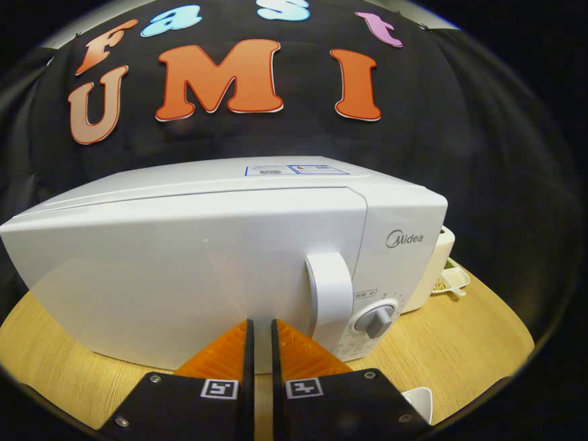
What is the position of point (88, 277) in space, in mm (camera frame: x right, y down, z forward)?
(-143, 46, 99)

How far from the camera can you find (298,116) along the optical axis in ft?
1.717

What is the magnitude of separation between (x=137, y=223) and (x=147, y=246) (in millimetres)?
16

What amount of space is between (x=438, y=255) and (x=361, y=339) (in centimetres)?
16.9

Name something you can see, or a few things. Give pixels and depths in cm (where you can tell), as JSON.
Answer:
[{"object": "grey dial", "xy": [377, 318], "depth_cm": 15.3}, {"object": "white container", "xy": [444, 270]}, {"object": "white microwave", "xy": [200, 263], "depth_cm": 11.0}, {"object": "round wooden table", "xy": [467, 331]}]

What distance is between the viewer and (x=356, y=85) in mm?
508

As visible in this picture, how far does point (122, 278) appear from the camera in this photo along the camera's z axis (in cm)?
10.4

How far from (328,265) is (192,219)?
0.076 meters

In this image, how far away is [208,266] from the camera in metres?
0.112

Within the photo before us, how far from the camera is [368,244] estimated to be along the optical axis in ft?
0.418

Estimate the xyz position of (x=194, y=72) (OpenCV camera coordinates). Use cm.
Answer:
(-23.6, -46.2, 40.9)

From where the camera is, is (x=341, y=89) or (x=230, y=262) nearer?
(x=230, y=262)

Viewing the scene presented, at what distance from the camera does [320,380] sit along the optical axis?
64mm

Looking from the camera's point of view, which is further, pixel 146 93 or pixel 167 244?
pixel 146 93

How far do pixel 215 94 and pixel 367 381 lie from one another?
2.090ft

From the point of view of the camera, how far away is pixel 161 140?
0.475 m

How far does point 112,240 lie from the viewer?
0.304 feet

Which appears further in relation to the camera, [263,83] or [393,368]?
[263,83]
